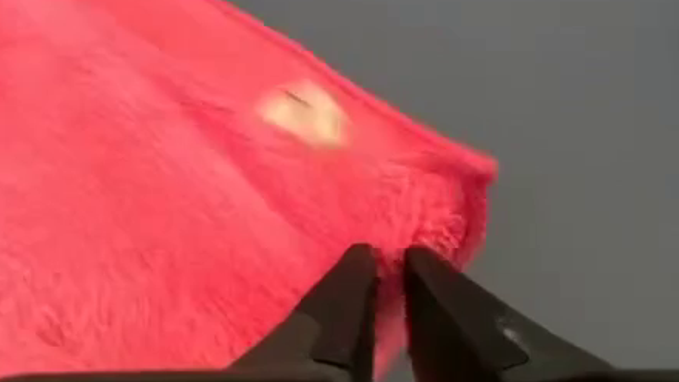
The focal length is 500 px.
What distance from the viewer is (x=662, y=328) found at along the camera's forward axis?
0.188 meters

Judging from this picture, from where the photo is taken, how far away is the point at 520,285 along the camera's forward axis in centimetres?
18.2

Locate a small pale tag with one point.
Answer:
[301,117]

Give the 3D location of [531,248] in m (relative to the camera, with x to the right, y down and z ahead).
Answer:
(0.071, 0.021, 0.185)

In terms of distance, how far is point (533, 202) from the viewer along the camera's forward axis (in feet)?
0.620

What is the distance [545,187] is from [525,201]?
0.035 feet

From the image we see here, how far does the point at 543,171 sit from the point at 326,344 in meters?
0.153

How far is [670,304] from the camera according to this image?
190 mm

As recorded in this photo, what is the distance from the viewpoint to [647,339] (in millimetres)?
186

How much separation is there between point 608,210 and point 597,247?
16mm

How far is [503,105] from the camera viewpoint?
0.195 m

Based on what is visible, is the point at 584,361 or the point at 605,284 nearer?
the point at 584,361

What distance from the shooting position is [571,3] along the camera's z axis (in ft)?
0.688

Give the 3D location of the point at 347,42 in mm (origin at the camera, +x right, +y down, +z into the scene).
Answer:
(3, -56, 188)

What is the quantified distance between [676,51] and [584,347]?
136 millimetres

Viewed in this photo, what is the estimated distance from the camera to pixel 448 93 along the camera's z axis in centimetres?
19.2

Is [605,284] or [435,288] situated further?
[605,284]

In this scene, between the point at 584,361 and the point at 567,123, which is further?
the point at 567,123
